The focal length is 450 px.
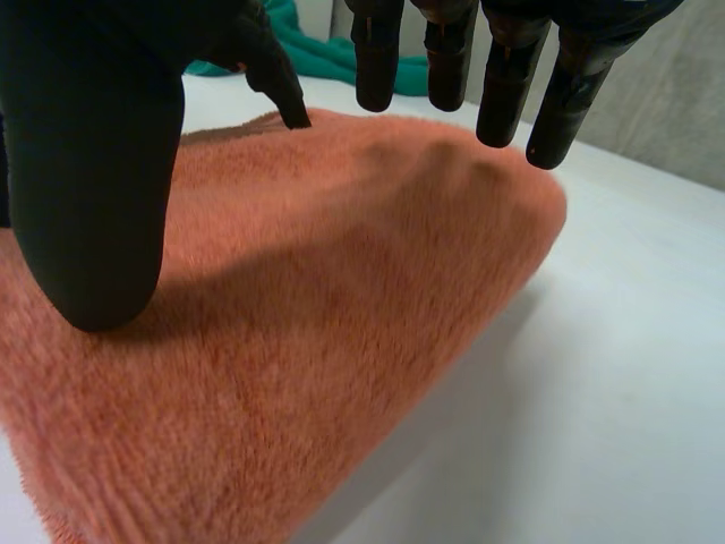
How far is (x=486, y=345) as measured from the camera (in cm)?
20.0

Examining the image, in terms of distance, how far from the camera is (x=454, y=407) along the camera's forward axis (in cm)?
16.7

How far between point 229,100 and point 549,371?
0.409 metres

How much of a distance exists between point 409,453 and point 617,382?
0.350 ft

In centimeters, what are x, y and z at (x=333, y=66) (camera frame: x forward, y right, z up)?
(62.9, -3.5, 28.6)

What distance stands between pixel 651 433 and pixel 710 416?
36mm

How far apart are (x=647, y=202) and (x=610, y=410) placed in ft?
1.031

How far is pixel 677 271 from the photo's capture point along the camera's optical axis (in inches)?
11.65

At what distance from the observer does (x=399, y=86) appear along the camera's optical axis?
65.3 cm

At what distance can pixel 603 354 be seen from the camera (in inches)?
8.17

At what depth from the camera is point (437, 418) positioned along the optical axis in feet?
0.529

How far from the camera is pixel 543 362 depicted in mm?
196

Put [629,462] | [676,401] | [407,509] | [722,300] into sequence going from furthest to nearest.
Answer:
1. [722,300]
2. [676,401]
3. [629,462]
4. [407,509]

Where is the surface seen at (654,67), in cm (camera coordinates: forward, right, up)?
(51.8, 34.7, 23.6)

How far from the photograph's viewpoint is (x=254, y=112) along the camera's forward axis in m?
0.439

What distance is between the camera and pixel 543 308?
9.12 inches

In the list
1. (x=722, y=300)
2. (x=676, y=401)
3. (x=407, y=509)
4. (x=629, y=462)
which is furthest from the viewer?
(x=722, y=300)

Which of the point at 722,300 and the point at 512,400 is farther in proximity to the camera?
the point at 722,300

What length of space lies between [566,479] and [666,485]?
3.6 centimetres

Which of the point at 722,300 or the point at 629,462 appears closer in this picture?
the point at 629,462

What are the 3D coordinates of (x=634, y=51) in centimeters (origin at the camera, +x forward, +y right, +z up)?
(52.8, 33.0, 25.9)

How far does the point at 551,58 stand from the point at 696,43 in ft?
0.525

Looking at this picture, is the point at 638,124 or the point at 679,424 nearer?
the point at 679,424
